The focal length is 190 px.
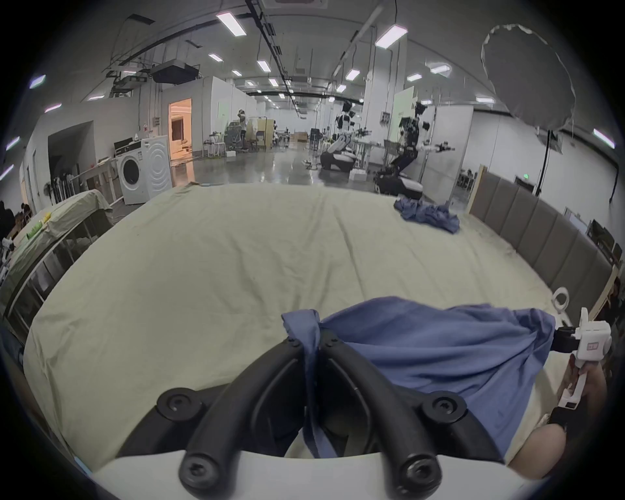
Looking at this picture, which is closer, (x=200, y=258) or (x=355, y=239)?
(x=200, y=258)

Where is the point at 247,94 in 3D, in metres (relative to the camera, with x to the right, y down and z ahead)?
(-2.587, -6.255, 5.349)

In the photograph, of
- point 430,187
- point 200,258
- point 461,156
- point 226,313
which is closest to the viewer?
point 226,313

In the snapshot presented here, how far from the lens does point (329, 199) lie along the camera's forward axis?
749 millimetres

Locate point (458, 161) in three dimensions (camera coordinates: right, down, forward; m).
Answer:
(2.161, -1.318, 1.967)

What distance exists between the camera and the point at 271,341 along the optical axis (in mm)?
235

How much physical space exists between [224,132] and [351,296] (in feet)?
24.77

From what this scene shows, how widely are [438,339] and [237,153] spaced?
7.00m

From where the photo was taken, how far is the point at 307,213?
609mm

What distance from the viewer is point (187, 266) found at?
0.34 m

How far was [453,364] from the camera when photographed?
0.14m

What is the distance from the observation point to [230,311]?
267 millimetres

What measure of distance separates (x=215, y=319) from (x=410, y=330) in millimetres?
271

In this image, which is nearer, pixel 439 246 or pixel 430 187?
pixel 439 246

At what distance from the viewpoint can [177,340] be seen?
0.673 ft

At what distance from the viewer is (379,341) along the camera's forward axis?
17.4 centimetres

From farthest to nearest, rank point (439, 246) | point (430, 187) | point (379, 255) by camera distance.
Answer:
point (430, 187)
point (439, 246)
point (379, 255)

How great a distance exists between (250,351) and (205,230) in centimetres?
37.5

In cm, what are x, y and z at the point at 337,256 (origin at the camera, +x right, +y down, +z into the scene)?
(5.8, 1.4, 42.2)

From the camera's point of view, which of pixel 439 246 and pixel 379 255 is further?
pixel 439 246

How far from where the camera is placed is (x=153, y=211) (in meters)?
0.55

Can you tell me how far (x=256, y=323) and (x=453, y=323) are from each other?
10.79 inches

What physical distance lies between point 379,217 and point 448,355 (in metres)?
0.58
